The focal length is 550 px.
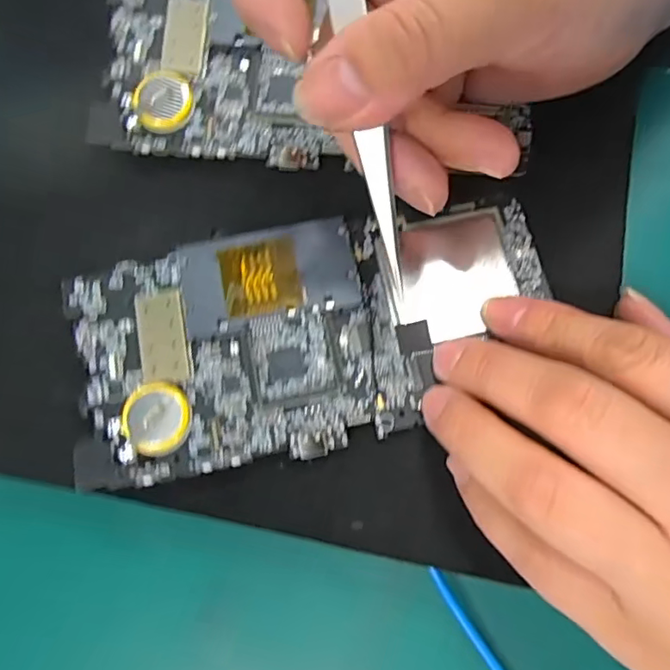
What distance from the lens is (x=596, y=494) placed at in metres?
0.125

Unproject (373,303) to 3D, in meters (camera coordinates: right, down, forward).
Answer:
(0.013, -0.010, 0.184)

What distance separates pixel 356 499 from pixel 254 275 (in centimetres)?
7.9

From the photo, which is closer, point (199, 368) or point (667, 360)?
point (667, 360)

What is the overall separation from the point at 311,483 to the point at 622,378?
9.4cm

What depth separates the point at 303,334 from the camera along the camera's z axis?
0.181 metres

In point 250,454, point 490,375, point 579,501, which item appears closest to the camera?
point 579,501

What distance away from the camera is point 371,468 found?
171 millimetres

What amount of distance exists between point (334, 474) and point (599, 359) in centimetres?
8.4

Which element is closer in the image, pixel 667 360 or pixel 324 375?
pixel 667 360

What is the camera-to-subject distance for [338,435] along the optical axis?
0.171 meters

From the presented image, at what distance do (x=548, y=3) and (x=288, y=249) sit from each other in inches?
3.95

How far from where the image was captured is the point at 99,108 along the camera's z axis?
0.656 ft

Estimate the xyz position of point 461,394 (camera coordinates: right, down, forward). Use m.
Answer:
(0.037, 0.018, 0.162)

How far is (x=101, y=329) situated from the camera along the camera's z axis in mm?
183

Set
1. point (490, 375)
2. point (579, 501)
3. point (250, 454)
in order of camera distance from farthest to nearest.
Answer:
point (250, 454) > point (490, 375) > point (579, 501)

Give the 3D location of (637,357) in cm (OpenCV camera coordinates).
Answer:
(7.7, 0.6, 13.8)

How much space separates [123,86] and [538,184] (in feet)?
0.504

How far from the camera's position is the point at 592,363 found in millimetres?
145

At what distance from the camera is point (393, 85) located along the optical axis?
0.134m

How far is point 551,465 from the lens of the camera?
0.129m

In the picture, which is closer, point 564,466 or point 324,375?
point 564,466

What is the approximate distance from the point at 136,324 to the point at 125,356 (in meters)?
0.011
